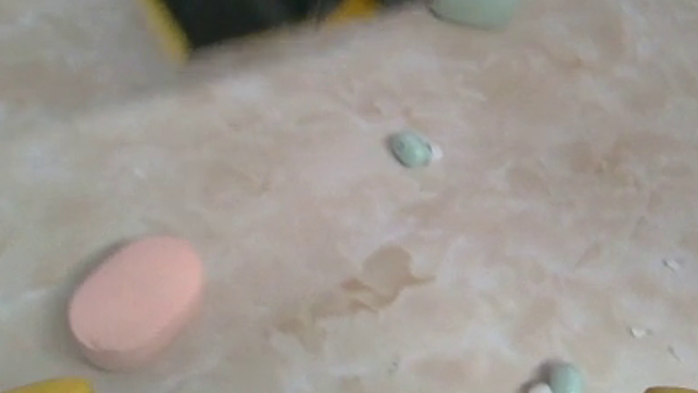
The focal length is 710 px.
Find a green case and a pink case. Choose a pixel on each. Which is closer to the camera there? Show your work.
Green case: pixel (477, 0), depth: about 45.8 cm
Pink case: pixel (136, 302), depth: about 28.5 cm
Comparison: 28.5 < 45.8
Closer: pink case
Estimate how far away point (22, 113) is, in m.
0.365
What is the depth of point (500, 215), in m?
0.377
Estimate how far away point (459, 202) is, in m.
0.377
